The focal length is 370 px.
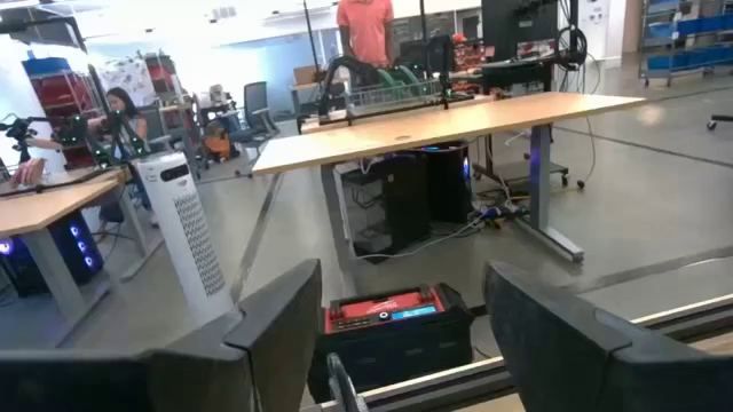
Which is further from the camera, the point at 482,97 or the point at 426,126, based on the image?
the point at 482,97

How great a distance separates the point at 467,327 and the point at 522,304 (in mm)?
1143

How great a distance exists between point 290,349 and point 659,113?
550.1 centimetres

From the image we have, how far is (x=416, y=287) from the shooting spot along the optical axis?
1.27 m

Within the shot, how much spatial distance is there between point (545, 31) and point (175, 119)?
3948 millimetres

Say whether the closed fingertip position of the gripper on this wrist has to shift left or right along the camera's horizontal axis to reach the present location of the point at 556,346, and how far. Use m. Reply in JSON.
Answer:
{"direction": "right", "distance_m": 0.026}

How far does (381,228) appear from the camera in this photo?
2300 millimetres

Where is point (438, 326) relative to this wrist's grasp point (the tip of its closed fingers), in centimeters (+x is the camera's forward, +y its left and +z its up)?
(102.4, -19.9, -33.9)

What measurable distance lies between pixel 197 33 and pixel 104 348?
3637 millimetres

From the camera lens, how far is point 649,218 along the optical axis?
2.22 m

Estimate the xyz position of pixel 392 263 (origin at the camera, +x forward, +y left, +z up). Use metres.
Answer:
(2.219, -0.134, -0.322)

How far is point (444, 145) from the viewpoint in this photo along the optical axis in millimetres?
2380

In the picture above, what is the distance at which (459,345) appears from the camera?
3.792 feet

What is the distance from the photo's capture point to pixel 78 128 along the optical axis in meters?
2.81

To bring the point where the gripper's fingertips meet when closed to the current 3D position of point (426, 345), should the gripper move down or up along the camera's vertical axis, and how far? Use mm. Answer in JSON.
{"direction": "down", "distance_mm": 401}

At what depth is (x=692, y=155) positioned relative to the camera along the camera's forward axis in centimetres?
300.5

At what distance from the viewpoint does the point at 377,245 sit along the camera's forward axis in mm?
2293

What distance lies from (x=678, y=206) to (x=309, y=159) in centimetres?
230.6

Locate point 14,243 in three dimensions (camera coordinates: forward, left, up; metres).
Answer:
(2.385, 2.307, -0.217)

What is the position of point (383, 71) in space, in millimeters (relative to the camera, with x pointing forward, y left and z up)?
(2259, -81, 844)

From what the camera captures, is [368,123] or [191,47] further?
[191,47]

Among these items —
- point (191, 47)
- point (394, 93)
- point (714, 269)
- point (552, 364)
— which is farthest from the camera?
point (191, 47)

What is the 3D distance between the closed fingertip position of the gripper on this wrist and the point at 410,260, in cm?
215.1

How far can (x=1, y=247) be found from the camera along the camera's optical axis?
7.838 feet

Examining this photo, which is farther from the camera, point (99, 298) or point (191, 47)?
point (191, 47)

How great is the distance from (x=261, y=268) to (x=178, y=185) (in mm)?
1157

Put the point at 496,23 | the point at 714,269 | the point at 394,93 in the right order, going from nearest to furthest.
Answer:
the point at 714,269 → the point at 394,93 → the point at 496,23
